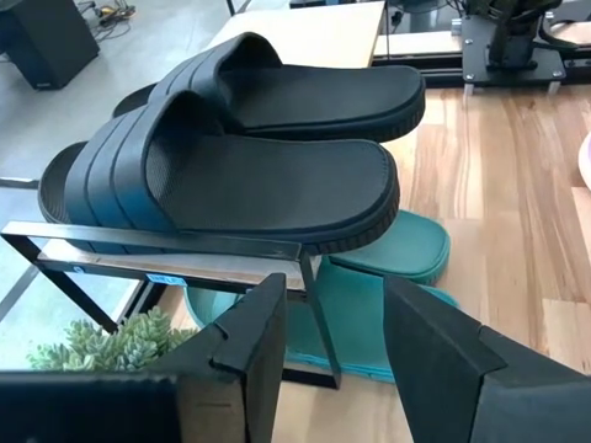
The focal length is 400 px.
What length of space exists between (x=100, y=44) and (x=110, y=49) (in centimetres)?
26.0

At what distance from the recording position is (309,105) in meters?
0.295

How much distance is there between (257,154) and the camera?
263 millimetres

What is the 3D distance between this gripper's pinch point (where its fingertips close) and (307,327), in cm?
23.0

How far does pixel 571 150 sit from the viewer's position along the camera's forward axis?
443 millimetres

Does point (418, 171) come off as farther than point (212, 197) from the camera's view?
Yes

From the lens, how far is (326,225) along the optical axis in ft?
0.679

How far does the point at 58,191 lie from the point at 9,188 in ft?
9.310

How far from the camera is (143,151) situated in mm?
220

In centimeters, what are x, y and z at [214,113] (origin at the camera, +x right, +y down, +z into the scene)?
(-5.7, -7.7, 28.5)

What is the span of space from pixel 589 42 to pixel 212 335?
0.693 m

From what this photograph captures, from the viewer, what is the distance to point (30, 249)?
262mm

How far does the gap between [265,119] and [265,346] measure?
0.794 feet

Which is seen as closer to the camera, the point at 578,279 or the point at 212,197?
the point at 212,197

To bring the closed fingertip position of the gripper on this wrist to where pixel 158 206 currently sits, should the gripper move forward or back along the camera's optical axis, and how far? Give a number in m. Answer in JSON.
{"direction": "forward", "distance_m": 0.106}

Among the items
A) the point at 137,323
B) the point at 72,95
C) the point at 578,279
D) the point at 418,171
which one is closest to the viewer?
the point at 137,323

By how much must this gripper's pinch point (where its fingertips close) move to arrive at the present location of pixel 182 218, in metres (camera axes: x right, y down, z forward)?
(-0.076, -0.022, 0.118)

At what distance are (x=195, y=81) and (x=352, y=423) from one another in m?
0.275

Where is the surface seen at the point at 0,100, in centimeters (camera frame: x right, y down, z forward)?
(-253.9, -104.5, 346.6)

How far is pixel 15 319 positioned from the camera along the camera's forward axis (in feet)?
5.772

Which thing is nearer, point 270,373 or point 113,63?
point 270,373

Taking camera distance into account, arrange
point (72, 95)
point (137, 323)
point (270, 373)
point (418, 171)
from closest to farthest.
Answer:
point (270, 373)
point (137, 323)
point (418, 171)
point (72, 95)

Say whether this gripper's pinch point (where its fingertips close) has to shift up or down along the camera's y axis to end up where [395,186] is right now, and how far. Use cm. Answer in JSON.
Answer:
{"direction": "up", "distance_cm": 3.9}

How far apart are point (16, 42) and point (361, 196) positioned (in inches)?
150.63

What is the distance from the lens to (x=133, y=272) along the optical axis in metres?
0.255

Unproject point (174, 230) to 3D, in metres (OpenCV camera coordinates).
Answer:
(-0.066, 0.005, 0.220)

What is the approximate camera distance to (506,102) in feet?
1.721
